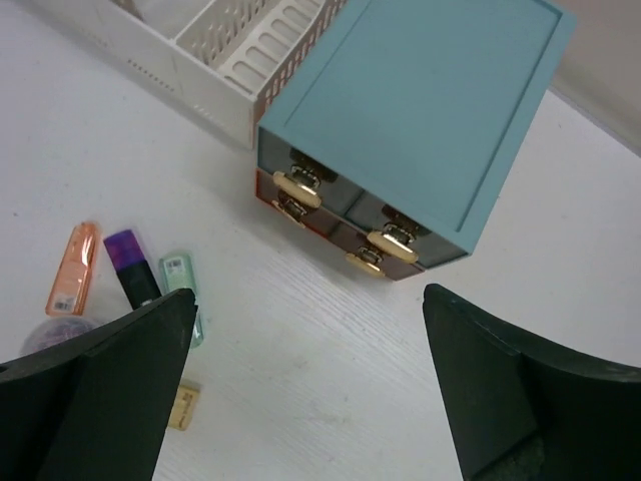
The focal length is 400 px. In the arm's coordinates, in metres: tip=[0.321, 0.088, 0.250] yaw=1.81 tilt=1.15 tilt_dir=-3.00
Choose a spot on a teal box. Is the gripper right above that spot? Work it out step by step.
Teal box: pixel (413, 100)
Going straight down, the gripper lands at: (266, 329)
Gap right in the picture ≈ 0.087 m
Gap up in the picture ≈ 0.149 m
Picture right, in the arm's axes = (cos(yaw), sin(yaw)) = (cos(1.81), sin(1.81)) = (-0.237, 0.972)
Picture up, in the arm's axes = (-sin(yaw), cos(yaw)) = (-0.972, -0.237)
Move = gap right × picture right + gap up × picture up = 0.087 × (-0.237, 0.972) + 0.149 × (-0.972, -0.237) = (-0.165, 0.049) m
Goal = tip + move = (0.321, 0.088) + (-0.165, 0.049) = (0.156, 0.137) m
Length of the move = √((-0.165)² + 0.049²) = 0.172 m
Lined up (within 0.02 m)? 0.172 ≥ 0.02, so no
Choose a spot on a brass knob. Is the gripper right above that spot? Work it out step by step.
Brass knob: pixel (368, 256)
Going straight down, the gripper lands at: (266, 329)
Gap right in the picture ≈ 0.083 m
Gap up in the picture ≈ 0.061 m
Picture right, in the arm's axes = (cos(yaw), sin(yaw)) = (cos(1.81), sin(1.81)) = (-0.237, 0.972)
Picture up, in the arm's axes = (-sin(yaw), cos(yaw)) = (-0.972, -0.237)
Move = gap right × picture right + gap up × picture up = 0.083 × (-0.237, 0.972) + 0.061 × (-0.972, -0.237) = (-0.079, 0.066) m
Goal = tip + move = (0.321, 0.088) + (-0.079, 0.066) = (0.242, 0.154) m
Length of the move = √((-0.079)² + 0.066²) = 0.103 m
Lined up (within 0.02 m)? 0.103 ≥ 0.02, so no
